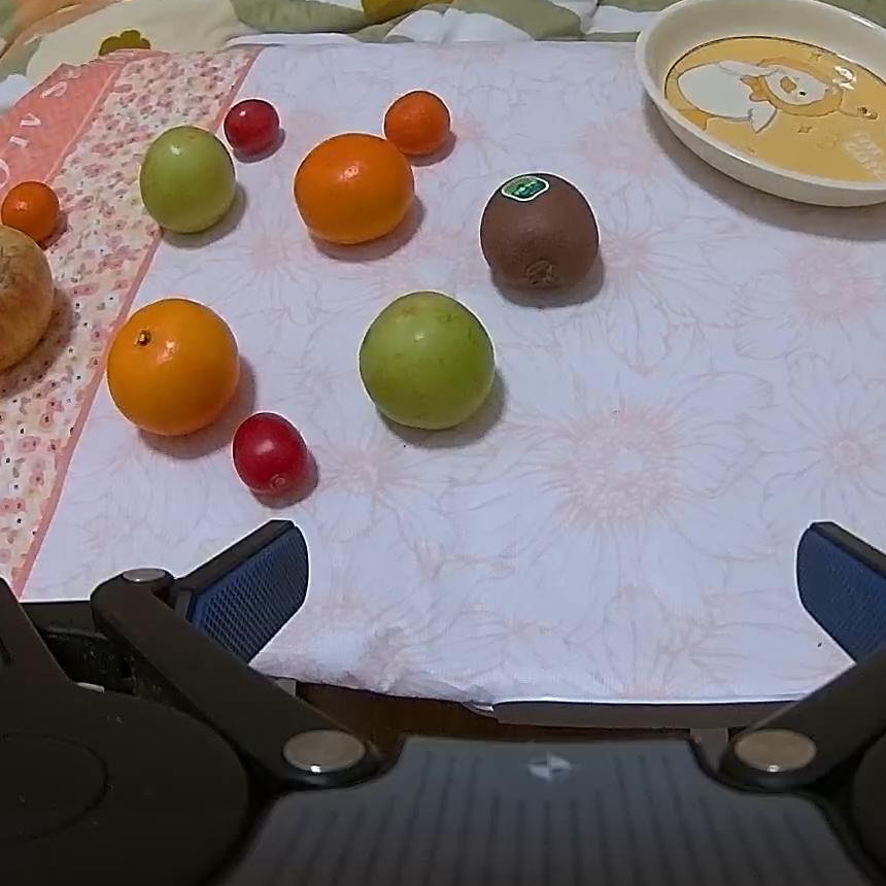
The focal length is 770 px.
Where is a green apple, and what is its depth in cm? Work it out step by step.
Position in the image: (423, 356)
Opposite edges: (379, 315), (475, 411)
Size in the image = √((475 − 379)² + (411 − 315)²) = 136 px
Real size ≈ 5.2 cm
Depth = focal length × real size ÷ size in the image = 770 × 5.2 ÷ 136 = 29.4 cm
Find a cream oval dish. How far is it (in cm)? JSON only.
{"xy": [795, 96], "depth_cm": 44.2}
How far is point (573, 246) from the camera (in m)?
0.33
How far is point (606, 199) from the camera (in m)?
0.39
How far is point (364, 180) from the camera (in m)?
0.35
